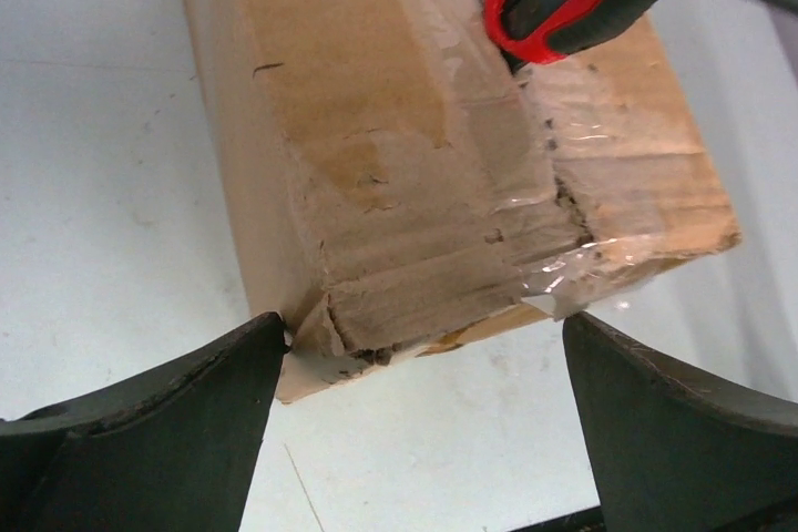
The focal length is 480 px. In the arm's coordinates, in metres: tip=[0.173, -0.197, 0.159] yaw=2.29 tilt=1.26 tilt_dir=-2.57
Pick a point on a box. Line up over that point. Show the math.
Box: at (458, 196)
Going straight down, the gripper lands at: (423, 323)
Offset right in the picture ≈ -0.014 m, ignoring height (the point only appears right of the landing spot because of the viewpoint)
Offset up in the picture ≈ 0.016 m
Picture right, in the arm's axes = (cos(yaw), sin(yaw)) = (cos(2.29), sin(2.29)) = (-0.659, 0.752)
Picture up, in the arm's axes = (-sin(yaw), cos(yaw)) = (-0.752, -0.659)
Move = offset right × picture right + offset up × picture up = -0.014 × (-0.659, 0.752) + 0.016 × (-0.752, -0.659) = (-0.003, -0.021) m
Goal = tip + move = (0.173, -0.197) + (-0.003, -0.021) = (0.170, -0.218) m
Length of the move = √((-0.003)² + (-0.021)²) = 0.021 m
Lined up before the move (within 0.02 m)? 0.021 ≥ 0.02, so no
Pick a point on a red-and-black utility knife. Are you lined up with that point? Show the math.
Red-and-black utility knife: at (540, 30)
Going straight down, the gripper lands at: (423, 323)
Offset right in the picture ≈ 0.003 m
Offset up in the picture ≈ 0.060 m
Picture right, in the arm's axes = (cos(yaw), sin(yaw)) = (cos(2.29), sin(2.29)) = (-0.659, 0.752)
Picture up, in the arm's axes = (-sin(yaw), cos(yaw)) = (-0.752, -0.659)
Move = offset right × picture right + offset up × picture up = 0.003 × (-0.659, 0.752) + 0.060 × (-0.752, -0.659) = (-0.047, -0.037) m
Goal = tip + move = (0.173, -0.197) + (-0.047, -0.037) = (0.126, -0.234) m
Length of the move = √((-0.047)² + (-0.037)²) = 0.060 m
Lined up (within 0.02 m)? 0.060 ≥ 0.02, so no
